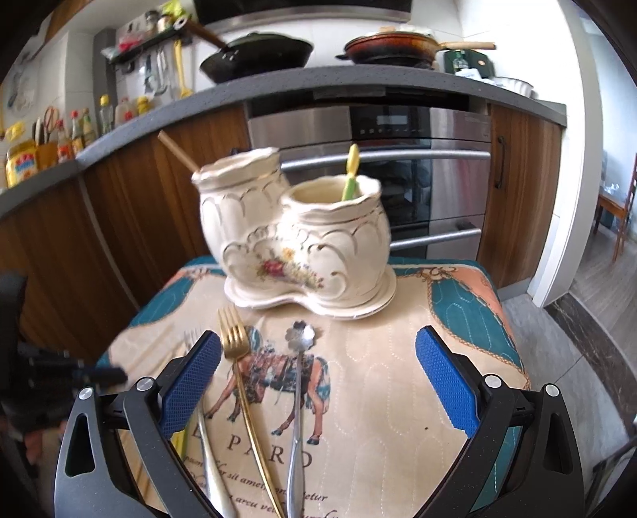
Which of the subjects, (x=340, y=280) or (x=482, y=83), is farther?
(x=482, y=83)

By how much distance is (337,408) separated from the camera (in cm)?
15.4

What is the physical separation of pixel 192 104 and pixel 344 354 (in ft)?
1.57

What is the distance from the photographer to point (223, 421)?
0.15 meters

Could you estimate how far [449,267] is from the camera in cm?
26.7

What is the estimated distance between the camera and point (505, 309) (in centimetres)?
79.4

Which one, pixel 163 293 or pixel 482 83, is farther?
pixel 482 83

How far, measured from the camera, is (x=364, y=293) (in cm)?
20.9

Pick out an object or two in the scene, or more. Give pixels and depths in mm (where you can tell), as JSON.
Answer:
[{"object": "black cast-iron skillet", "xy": [258, 53]}, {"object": "built-in stainless steel oven", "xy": [397, 167], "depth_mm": 494}, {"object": "grey speckled countertop", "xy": [278, 85], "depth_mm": 356}, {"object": "rust-coloured frying pan", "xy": [392, 45]}]

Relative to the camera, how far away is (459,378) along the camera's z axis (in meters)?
0.07

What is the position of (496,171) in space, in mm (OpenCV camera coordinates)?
(493, -253, 513)

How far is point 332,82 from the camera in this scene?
0.36m

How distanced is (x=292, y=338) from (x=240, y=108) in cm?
42.9

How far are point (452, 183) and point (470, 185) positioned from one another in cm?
6.2

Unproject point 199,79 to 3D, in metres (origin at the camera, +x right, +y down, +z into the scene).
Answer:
(-0.500, -0.767, 0.721)

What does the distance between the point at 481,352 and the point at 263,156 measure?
242 millimetres

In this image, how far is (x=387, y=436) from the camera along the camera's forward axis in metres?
0.13

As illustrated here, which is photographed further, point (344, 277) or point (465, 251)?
point (465, 251)
